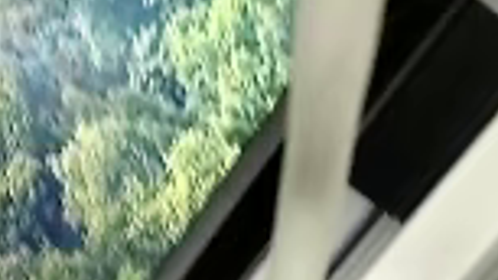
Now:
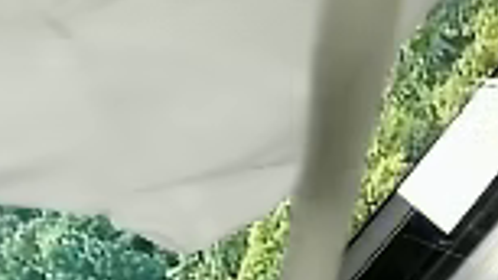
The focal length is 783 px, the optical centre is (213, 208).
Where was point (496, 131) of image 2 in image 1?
out of view
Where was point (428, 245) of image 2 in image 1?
out of view
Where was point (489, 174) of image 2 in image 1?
out of view
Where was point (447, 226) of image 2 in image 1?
out of view
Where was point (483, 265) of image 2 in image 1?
out of view
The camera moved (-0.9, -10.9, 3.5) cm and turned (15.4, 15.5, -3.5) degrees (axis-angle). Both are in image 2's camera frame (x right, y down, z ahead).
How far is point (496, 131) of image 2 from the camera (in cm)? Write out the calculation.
Same point in image 1: out of view, so can't triangulate
Depth ≈ 37.5 cm
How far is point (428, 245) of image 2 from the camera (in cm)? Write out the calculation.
Same point in image 1: out of view, so can't triangulate
Depth ≈ 37.5 cm
